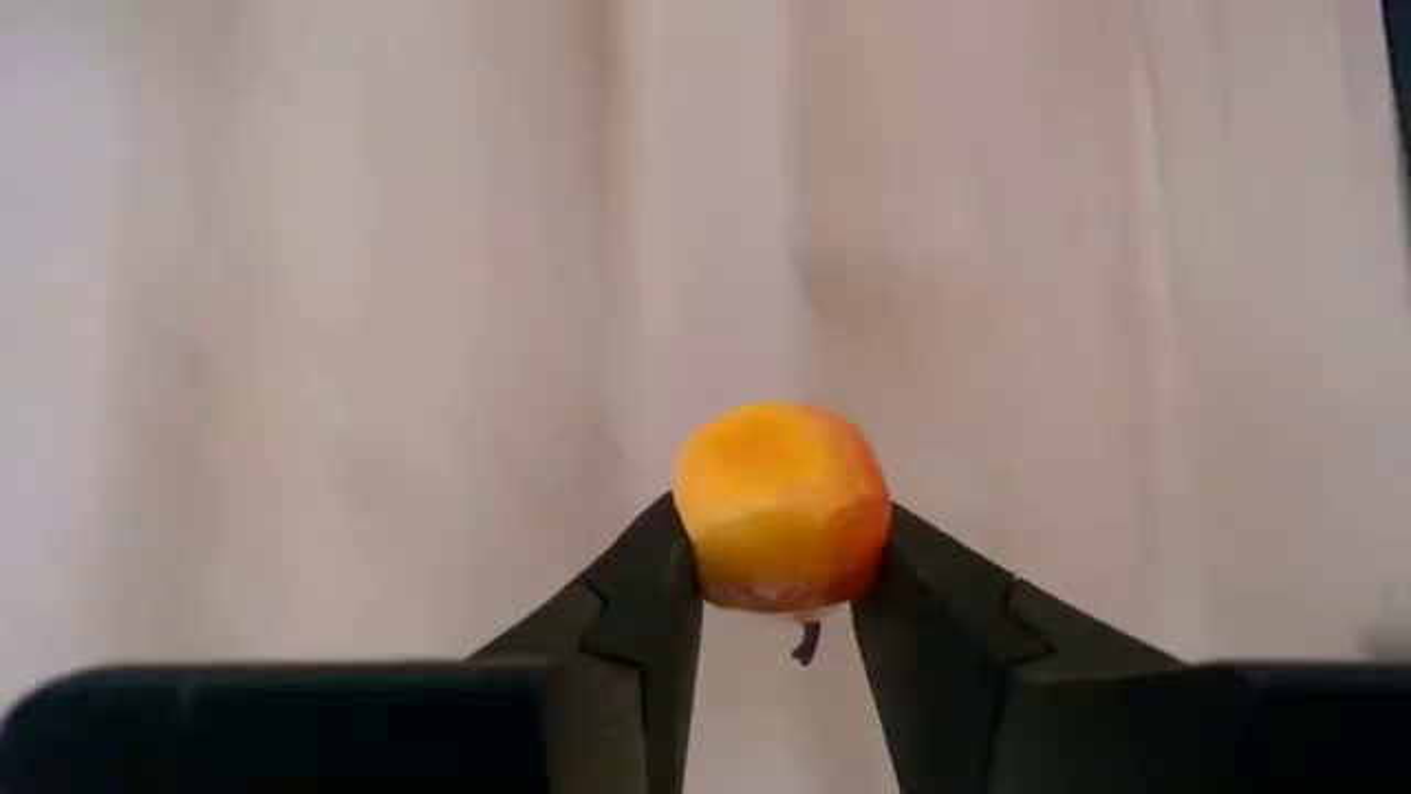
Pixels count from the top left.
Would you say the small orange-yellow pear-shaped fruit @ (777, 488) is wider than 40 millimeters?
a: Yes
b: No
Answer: b
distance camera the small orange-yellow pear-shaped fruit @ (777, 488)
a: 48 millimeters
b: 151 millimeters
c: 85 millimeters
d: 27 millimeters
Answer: c
